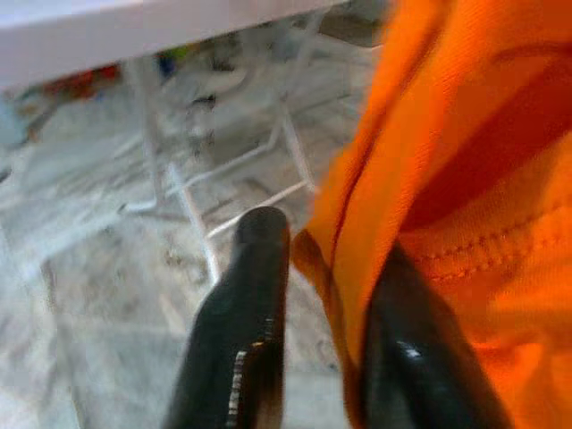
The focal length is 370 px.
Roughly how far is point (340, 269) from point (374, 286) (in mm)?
14

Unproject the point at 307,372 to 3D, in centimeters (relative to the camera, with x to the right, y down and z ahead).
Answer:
(4.1, 34.8, 79.2)

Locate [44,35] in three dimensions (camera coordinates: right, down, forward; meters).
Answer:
(-0.181, -0.131, 0.269)

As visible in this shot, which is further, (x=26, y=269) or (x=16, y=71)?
(x=26, y=269)

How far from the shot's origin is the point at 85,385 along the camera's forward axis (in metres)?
0.801

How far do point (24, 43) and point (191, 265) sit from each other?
777 millimetres

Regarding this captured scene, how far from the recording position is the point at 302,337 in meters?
0.844

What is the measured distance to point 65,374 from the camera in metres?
0.819

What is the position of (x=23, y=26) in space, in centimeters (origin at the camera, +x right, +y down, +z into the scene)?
(-19.0, -13.3, 26.3)

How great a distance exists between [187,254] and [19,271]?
0.469m

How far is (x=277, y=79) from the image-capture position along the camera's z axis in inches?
35.18

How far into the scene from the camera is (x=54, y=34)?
0.272 metres

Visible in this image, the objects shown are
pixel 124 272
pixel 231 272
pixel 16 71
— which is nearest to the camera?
pixel 231 272

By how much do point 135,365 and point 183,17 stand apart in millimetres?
767

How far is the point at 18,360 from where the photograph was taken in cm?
84.5

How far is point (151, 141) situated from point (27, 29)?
0.493 meters

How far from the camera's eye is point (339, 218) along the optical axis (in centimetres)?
7.9

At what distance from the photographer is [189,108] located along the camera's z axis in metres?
0.818

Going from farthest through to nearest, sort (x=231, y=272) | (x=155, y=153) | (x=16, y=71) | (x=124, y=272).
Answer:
1. (x=124, y=272)
2. (x=155, y=153)
3. (x=16, y=71)
4. (x=231, y=272)

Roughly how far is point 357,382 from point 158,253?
3.407 ft

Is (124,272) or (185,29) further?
(124,272)

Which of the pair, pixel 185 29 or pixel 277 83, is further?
pixel 277 83

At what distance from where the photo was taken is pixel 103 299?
93.4 centimetres
